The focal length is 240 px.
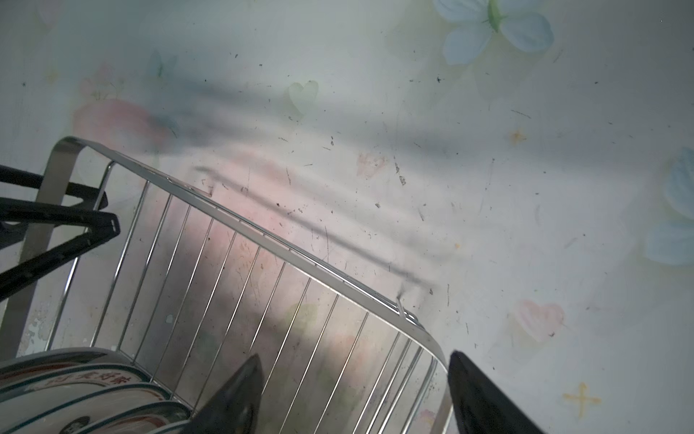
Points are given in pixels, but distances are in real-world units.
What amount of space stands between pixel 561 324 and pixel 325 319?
20.9 cm

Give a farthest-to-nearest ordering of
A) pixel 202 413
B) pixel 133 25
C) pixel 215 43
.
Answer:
pixel 133 25 > pixel 215 43 > pixel 202 413

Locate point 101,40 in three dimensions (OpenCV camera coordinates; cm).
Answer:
(-33.2, -23.1, 32.3)

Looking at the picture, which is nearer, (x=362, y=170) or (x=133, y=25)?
(x=362, y=170)

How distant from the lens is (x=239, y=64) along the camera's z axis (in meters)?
0.277

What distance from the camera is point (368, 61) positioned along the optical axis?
244mm

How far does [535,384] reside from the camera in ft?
0.684

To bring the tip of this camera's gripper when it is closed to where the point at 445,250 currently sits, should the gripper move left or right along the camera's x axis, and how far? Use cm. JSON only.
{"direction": "right", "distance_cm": 8.7}

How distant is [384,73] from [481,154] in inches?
4.65

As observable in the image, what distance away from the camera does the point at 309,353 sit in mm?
255

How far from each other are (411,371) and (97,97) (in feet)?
1.633

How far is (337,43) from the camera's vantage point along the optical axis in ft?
0.824

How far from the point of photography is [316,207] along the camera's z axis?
0.835 feet

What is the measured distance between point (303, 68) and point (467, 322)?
11.29 inches

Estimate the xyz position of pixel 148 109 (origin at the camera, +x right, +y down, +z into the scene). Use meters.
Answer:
(-0.256, -0.139, 0.306)

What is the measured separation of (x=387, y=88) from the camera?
0.784ft

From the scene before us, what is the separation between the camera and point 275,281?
264 mm

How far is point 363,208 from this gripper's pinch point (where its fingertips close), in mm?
164

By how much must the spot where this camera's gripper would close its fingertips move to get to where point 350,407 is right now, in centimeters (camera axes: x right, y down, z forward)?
(-0.1, 11.8, 15.1)

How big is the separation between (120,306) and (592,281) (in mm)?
512

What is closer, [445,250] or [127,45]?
[445,250]

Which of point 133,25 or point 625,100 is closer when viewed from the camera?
point 625,100

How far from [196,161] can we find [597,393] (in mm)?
443

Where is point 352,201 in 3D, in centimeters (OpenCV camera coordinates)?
(0.0, -2.4, 24.6)

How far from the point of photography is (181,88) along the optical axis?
294 millimetres

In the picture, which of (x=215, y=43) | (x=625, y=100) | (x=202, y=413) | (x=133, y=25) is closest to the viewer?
(x=202, y=413)

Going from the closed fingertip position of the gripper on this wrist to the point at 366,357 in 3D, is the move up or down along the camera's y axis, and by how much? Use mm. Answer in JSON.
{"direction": "down", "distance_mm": 70}
